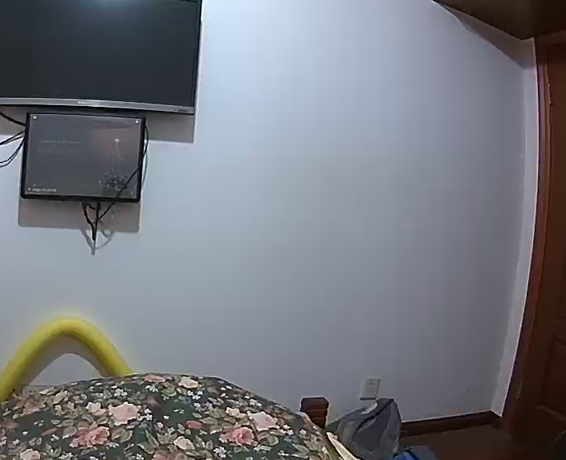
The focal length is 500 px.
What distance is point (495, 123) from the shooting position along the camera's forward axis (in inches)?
89.38

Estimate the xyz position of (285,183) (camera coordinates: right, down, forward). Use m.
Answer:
(0.012, -0.174, 1.844)

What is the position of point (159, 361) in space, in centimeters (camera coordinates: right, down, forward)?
(-44.0, 47.1, 168.8)

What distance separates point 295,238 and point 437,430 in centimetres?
126.6

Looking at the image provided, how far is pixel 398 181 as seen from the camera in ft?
6.702

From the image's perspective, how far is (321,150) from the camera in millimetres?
1897

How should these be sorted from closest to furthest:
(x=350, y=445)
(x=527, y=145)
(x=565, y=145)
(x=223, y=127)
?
1. (x=350, y=445)
2. (x=223, y=127)
3. (x=565, y=145)
4. (x=527, y=145)

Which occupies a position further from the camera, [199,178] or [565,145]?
[565,145]

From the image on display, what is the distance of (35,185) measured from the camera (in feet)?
4.690

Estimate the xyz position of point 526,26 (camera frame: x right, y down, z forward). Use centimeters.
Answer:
(126.8, -105.9, 214.4)

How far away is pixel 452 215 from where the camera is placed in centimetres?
217.3

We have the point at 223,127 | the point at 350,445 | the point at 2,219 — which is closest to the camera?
the point at 2,219

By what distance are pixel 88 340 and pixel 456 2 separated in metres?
2.167

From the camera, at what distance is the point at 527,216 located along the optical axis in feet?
7.680

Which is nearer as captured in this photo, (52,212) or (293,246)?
(52,212)

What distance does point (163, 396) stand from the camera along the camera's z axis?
84.2cm

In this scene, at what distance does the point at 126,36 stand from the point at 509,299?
213.1cm

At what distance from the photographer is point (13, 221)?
4.828ft

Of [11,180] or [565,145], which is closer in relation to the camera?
[11,180]

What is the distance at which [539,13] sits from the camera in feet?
6.426

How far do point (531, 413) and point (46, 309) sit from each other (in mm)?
2254

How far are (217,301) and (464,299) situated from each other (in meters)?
1.211

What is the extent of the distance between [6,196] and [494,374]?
240.7 centimetres
